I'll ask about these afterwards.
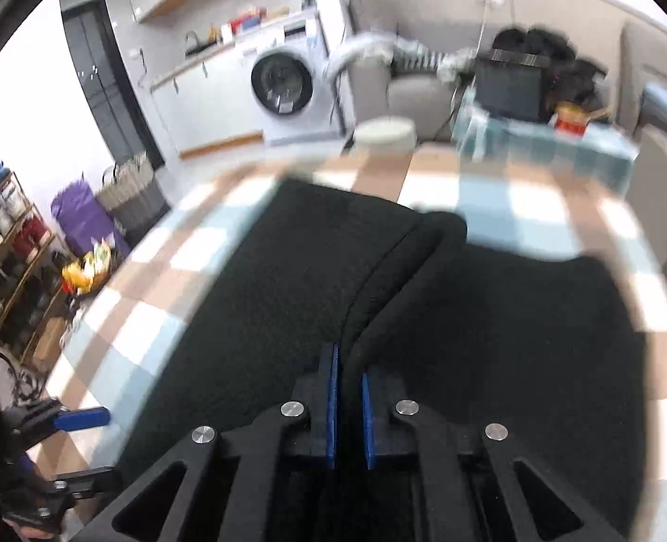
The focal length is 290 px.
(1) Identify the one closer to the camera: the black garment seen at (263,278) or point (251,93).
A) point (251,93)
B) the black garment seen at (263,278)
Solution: B
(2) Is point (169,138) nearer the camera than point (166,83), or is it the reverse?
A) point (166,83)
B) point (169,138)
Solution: A
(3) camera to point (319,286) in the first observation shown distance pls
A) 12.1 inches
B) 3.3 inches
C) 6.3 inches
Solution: C
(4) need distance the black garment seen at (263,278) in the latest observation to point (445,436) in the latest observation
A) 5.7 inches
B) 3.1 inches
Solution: A
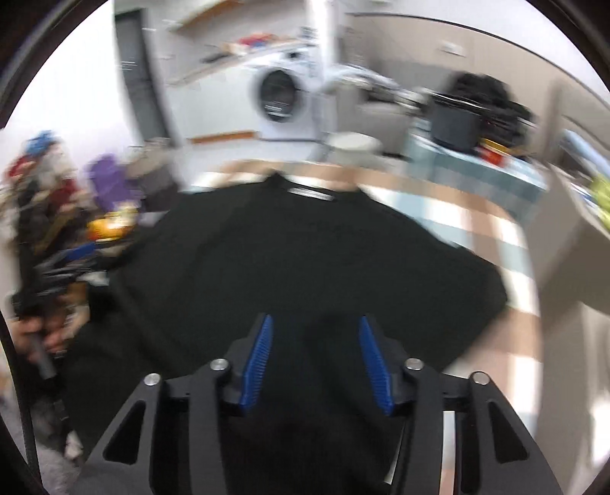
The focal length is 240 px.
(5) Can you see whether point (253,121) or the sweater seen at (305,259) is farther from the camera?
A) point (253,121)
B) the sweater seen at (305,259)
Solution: A
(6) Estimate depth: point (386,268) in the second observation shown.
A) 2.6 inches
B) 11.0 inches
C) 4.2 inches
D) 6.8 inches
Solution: B
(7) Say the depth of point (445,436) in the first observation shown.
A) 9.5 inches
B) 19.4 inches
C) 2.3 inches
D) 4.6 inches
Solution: C
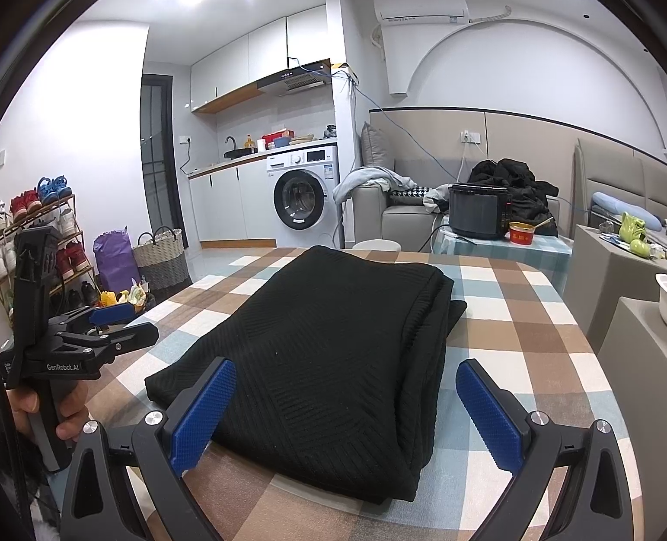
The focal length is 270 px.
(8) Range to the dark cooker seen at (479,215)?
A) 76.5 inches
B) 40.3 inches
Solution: B
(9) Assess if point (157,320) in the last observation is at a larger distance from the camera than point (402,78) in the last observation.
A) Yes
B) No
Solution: B
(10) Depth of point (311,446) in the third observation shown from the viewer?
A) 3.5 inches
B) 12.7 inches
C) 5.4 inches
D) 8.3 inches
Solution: C
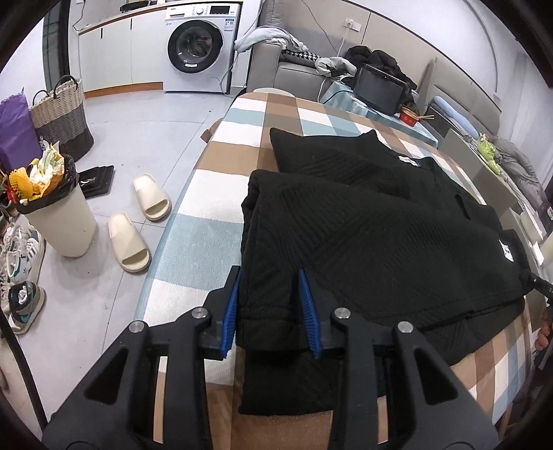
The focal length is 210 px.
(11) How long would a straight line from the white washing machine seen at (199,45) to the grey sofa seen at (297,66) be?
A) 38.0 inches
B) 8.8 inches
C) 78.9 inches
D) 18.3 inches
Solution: A
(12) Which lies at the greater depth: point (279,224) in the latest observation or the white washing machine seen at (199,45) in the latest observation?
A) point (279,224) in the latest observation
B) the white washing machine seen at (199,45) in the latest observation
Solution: B
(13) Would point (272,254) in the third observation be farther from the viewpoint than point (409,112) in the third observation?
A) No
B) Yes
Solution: A
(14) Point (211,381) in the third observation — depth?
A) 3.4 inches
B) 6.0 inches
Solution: A
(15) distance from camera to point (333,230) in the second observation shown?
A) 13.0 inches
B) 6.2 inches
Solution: A
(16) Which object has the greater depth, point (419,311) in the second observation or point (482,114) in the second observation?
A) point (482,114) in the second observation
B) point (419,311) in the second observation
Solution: A
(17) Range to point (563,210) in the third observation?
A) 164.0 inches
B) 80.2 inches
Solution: B
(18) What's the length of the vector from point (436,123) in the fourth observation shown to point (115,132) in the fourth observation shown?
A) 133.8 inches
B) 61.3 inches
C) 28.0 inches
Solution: A
